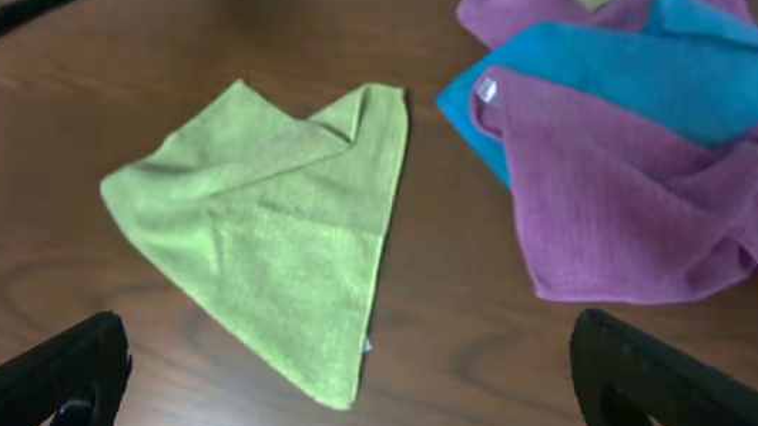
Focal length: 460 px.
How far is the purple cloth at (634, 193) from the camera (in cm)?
37.7
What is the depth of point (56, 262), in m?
0.452
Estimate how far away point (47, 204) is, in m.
0.475
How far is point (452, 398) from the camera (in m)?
0.362
